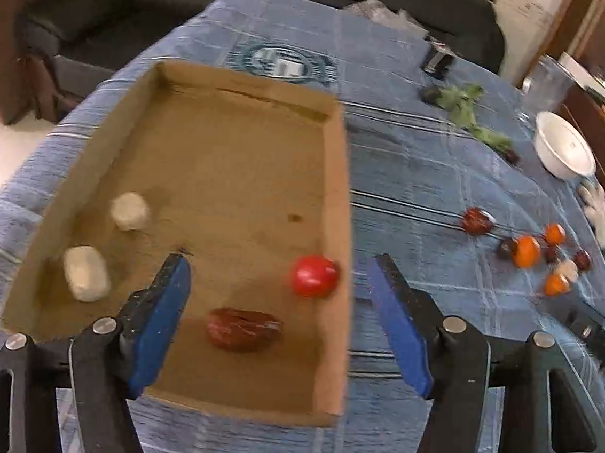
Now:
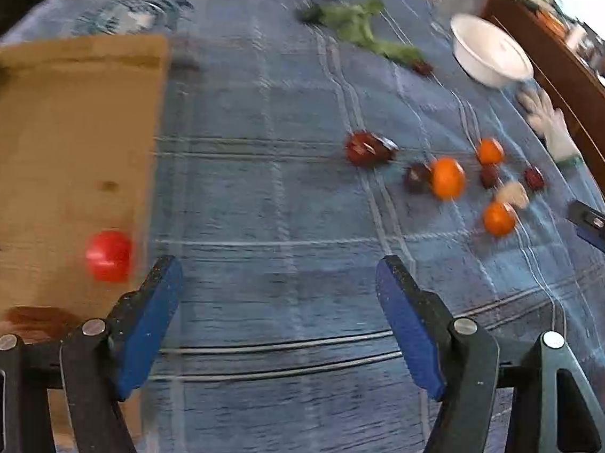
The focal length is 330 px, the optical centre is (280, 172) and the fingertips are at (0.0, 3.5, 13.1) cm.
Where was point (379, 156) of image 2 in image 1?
[485, 229]
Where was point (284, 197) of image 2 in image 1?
[422, 249]
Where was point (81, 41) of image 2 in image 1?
[255, 80]
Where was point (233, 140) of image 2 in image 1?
[384, 198]
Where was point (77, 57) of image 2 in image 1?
[249, 93]
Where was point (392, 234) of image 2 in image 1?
[487, 287]
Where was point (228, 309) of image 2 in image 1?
[383, 326]
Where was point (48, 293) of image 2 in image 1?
[244, 300]
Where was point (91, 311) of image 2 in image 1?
[284, 319]
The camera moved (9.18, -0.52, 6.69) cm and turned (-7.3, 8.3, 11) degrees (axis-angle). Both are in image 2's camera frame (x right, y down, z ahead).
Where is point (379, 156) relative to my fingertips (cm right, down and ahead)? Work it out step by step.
Same point in image 1: (485, 229)
Lens distortion: too large to triangulate
Estimated depth ≈ 24.9 cm
Right of the camera ≈ 7.8 cm
Down from the camera ≈ -1.2 cm
Offset = (right, down, depth) - fingertips = (7.8, -1.2, 24.9) - (0.0, 3.5, 13.1) = (7.8, -4.7, 11.8) cm
Between the fingers? no
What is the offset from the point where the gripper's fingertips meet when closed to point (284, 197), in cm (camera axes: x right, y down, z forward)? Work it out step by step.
Same point in image 1: (422, 249)
Lens distortion: too large to triangulate
Estimated depth ≈ 22.8 cm
Right of the camera = (x - centre x) * depth / focal length = (284 - 280) * 22.8 / 330 = 0.3 cm
Down from the camera = (y - centre y) * depth / focal length = (197 - 172) * 22.8 / 330 = 1.7 cm
Offset = (right, down, depth) - fingertips = (0.3, 1.7, 22.8) - (0.0, 3.5, 13.1) = (0.3, -1.8, 9.7) cm
Between the fingers? no
